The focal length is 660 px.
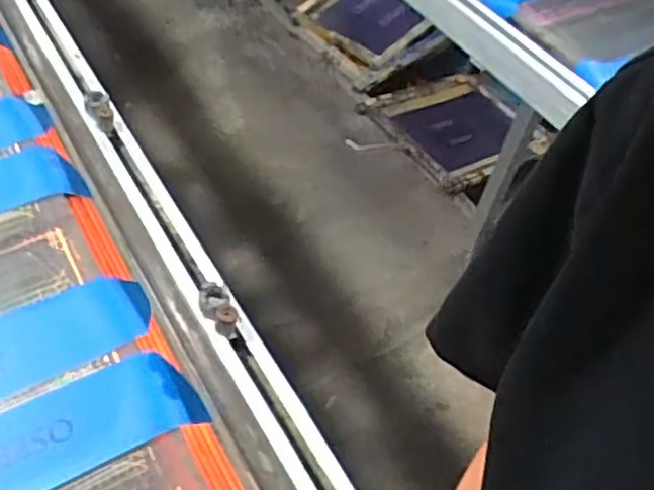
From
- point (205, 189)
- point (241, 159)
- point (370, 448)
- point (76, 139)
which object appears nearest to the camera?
point (76, 139)

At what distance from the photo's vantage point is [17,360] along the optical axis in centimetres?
77.5

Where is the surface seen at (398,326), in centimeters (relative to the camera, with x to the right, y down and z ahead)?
(18.7, 21.8, 179.0)

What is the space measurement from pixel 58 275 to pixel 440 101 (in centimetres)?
177.4

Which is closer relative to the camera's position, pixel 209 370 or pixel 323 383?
pixel 209 370

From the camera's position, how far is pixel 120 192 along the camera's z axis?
870 millimetres

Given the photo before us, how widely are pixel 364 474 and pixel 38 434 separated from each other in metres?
0.921

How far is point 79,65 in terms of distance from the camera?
1.017 m

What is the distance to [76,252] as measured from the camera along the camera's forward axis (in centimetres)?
86.1

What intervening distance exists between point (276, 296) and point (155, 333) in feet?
3.061

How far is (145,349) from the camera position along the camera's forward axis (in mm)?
791

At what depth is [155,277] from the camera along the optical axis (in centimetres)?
84.0

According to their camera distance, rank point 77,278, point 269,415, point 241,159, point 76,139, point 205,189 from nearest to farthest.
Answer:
point 269,415
point 77,278
point 76,139
point 205,189
point 241,159

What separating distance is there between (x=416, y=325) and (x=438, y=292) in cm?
12.9

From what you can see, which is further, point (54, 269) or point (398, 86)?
point (398, 86)

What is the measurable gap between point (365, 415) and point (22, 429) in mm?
1000

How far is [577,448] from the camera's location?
29.9 centimetres

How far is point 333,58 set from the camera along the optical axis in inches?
92.13

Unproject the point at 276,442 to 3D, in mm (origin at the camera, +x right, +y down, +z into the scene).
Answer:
(-57, 215, 726)

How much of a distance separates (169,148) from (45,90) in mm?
1282

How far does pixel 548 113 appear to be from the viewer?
157.1 cm

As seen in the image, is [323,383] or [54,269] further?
[323,383]

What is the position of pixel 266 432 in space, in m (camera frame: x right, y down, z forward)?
(-0.068, 0.208, 0.732)
